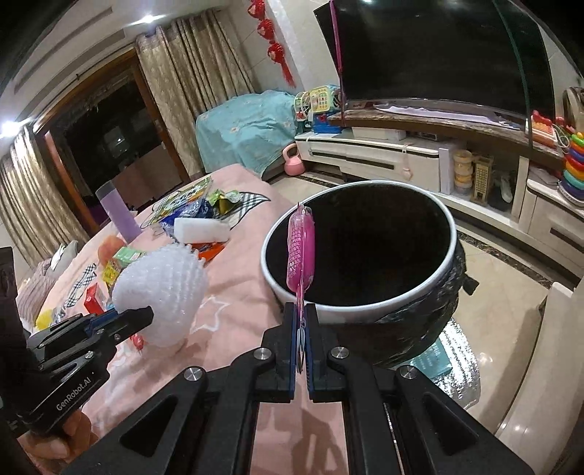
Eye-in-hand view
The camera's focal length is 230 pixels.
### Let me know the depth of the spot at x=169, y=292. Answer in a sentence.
Its depth is about 13 cm.

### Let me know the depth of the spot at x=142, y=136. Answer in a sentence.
Its depth is about 264 cm.

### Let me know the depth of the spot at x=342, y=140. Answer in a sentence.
Its depth is about 118 cm.

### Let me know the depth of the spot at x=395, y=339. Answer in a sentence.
Its depth is about 14 cm.

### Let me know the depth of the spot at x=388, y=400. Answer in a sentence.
Its depth is about 6 cm.

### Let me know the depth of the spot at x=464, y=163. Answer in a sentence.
Its depth is about 68 cm.

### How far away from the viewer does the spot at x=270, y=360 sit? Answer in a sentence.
It's about 7 cm away.

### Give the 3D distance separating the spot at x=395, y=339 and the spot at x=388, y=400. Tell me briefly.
Close to 9 cm.

